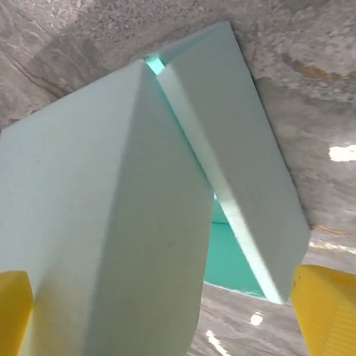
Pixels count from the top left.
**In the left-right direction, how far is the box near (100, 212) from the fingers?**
Left by 1.7 cm

